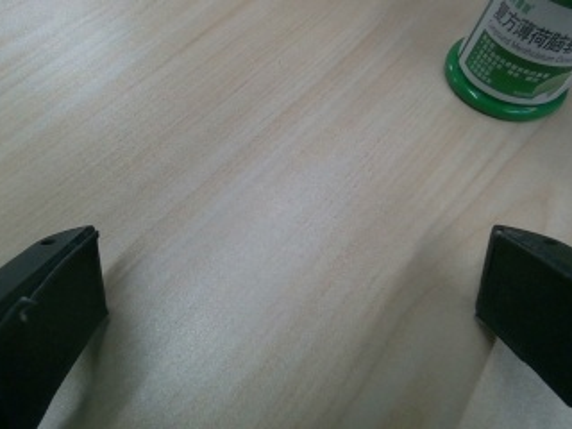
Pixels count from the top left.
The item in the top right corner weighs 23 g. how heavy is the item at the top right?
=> 23 g
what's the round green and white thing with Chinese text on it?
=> a labelled bottle or tub
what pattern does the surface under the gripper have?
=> streaky wood grain
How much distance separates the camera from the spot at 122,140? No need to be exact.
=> 11 centimetres
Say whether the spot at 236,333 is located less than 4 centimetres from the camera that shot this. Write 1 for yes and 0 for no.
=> 0
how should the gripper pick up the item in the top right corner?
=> Close gently around its sides and keep it upright so it doesn't tip.
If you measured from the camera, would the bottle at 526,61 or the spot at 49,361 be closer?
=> the spot at 49,361
